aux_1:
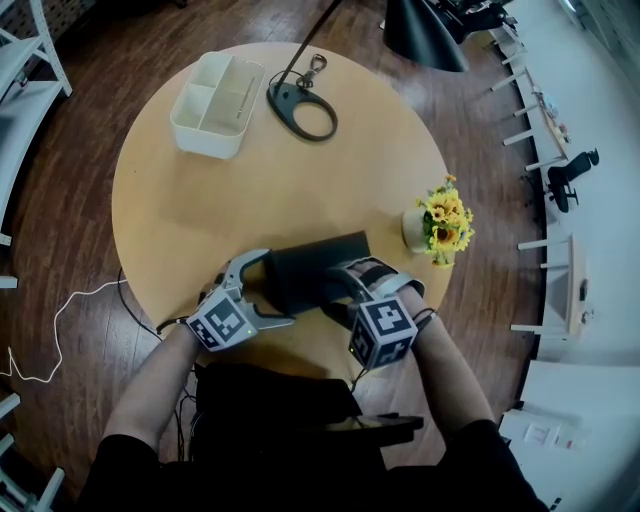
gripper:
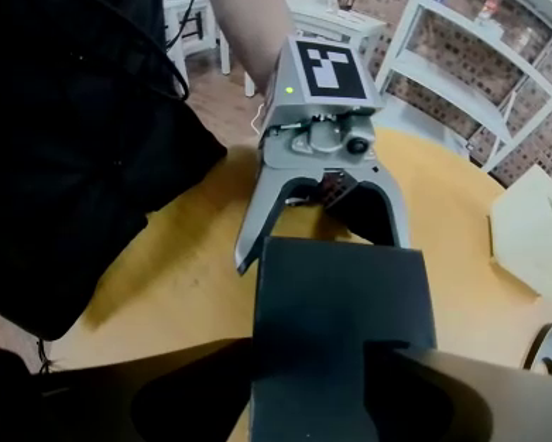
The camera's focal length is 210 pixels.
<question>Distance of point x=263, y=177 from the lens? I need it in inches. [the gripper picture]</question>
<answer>approx. 6.1 in</answer>
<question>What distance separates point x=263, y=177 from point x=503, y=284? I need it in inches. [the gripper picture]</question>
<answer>approx. 15.0 in</answer>
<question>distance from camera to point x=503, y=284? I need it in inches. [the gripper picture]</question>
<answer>approx. 8.2 in</answer>
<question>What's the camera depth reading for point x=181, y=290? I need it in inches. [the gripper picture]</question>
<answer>approx. 8.0 in</answer>
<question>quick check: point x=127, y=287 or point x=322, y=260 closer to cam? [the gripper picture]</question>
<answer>point x=322, y=260</answer>
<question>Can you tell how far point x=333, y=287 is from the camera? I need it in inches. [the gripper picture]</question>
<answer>approx. 4.2 in</answer>
